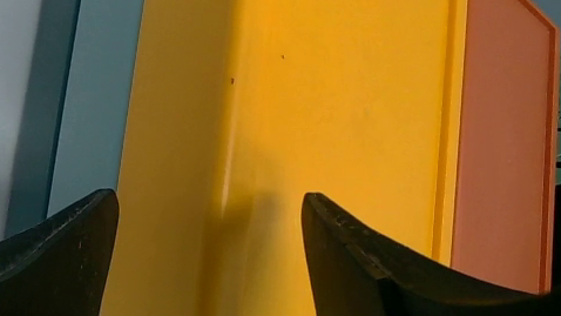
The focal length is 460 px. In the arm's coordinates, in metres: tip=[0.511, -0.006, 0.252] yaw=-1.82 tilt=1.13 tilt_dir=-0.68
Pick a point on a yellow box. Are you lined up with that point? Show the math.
Yellow box: at (299, 62)
Spot straight below the gripper: (206, 199)
Gap right in the picture ≈ 0.037 m
Gap up in the picture ≈ 0.050 m
Picture right, in the arm's axes = (cos(yaw), sin(yaw)) = (cos(-1.82), sin(-1.82)) = (-0.247, -0.969)
Picture up, in the arm's axes = (-sin(yaw), cos(yaw)) = (0.969, -0.247)
Move = gap right * picture right + gap up * picture up = 0.037 * (-0.247, -0.969) + 0.050 * (0.969, -0.247) = (0.039, -0.048) m
Goal = tip + move = (0.511, -0.006) + (0.039, -0.048) = (0.550, -0.054) m
Length of the move = sqrt(0.039^2 + (-0.048)^2) = 0.062 m
Lined up (within 0.02 m)? 0.062 >= 0.02, so no
